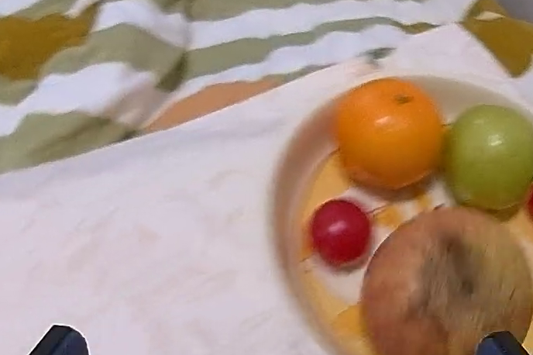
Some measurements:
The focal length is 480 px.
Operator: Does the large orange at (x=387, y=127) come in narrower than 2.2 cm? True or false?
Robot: False.
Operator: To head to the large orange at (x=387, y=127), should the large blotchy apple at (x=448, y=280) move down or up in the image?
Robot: up
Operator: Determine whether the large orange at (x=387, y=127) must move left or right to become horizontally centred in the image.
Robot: left
